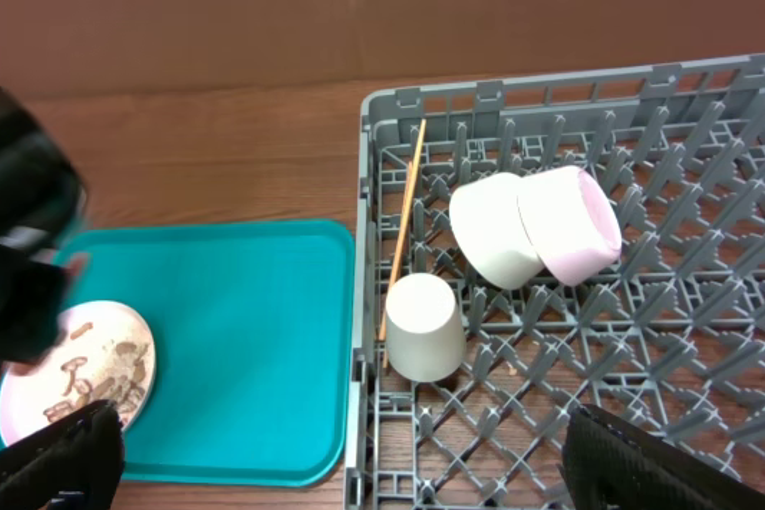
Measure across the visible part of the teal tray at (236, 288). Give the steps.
Physical span ≈ 30.7 cm
Edges: (205, 226), (205, 481)
Apparent span = 481 - 226 = 255 px
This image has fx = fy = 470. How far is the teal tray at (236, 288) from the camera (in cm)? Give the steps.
Depth = focal length * physical span / apparent span = 470 * 30.7 / 255 = 56.6 cm
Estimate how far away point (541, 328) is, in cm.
47.1
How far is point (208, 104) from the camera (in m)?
0.768
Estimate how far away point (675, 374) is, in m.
0.432
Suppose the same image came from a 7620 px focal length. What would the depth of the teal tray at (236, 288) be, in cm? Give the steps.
Depth = focal length * physical span / apparent span = 7620 * 30.7 / 255 = 917.4 cm
